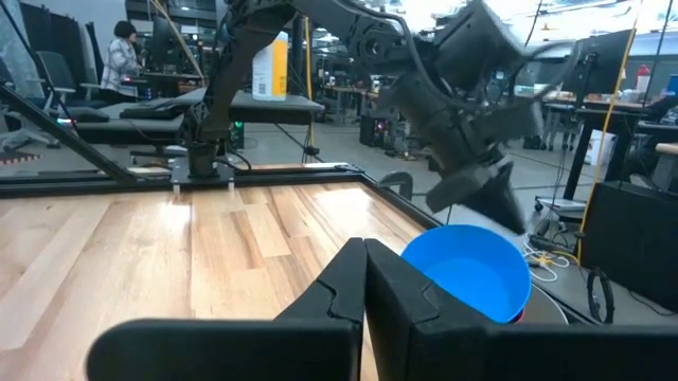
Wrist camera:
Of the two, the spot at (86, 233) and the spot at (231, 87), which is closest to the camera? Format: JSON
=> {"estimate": "spot at (86, 233)"}
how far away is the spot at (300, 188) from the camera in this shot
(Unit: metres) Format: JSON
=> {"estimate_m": 0.785}
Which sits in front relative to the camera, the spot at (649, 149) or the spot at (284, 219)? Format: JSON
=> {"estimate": "spot at (284, 219)"}
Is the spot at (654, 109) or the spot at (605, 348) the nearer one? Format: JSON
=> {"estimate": "spot at (605, 348)"}
